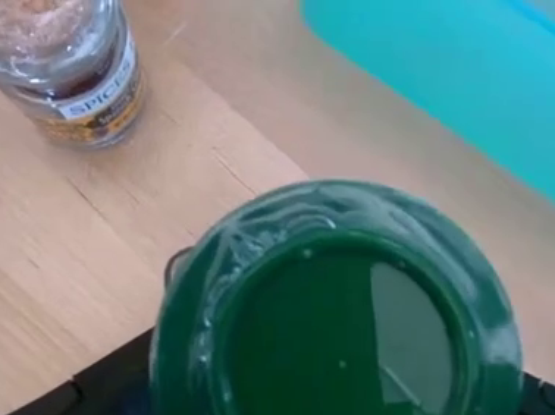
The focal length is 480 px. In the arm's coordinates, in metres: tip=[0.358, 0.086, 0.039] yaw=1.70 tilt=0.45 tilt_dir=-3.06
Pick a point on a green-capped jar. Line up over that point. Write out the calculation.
Green-capped jar: pixel (338, 352)
Going straight down, the gripper lands at: (296, 341)
Offset right in the picture: about 0.000 m
Offset up in the picture: about 0.002 m
Picture right, in the arm's axes = (cos(yaw), sin(yaw)) = (cos(1.70), sin(1.70)) = (-0.129, 0.992)
Picture up, in the arm's axes = (-sin(yaw), cos(yaw)) = (-0.992, -0.129)
Move = offset right * picture right + offset up * picture up = 0.000 * (-0.129, 0.992) + 0.002 * (-0.992, -0.129) = (-0.002, 0.000) m
Target = tip + move = (0.358, 0.086) + (-0.002, 0.000) = (0.356, 0.086) m
Distance to move = sqrt((-0.002)^2 + 0.000^2) = 0.002 m
Already lined up (within 0.02 m)? 0.002 < 0.02, so yes
